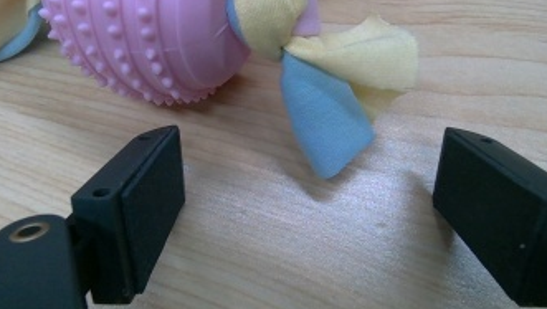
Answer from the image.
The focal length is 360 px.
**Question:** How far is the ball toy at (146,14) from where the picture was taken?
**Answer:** Around 7.4 centimetres.

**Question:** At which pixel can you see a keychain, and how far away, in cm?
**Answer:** Keychain not found.

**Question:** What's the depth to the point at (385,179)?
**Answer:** Around 10.5 centimetres.

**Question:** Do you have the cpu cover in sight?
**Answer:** No.

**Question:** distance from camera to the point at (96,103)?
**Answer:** Around 11.7 centimetres.

